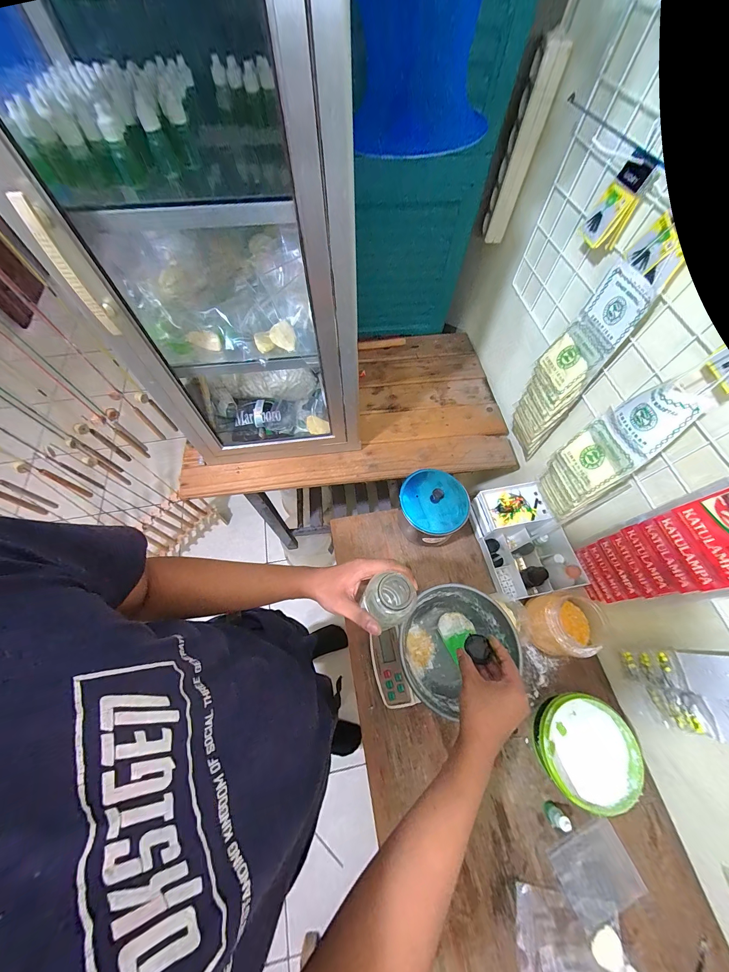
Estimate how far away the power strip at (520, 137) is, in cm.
57.1
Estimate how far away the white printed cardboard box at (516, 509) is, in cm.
70.5
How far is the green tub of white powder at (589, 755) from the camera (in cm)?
54.4
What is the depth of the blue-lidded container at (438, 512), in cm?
67.3
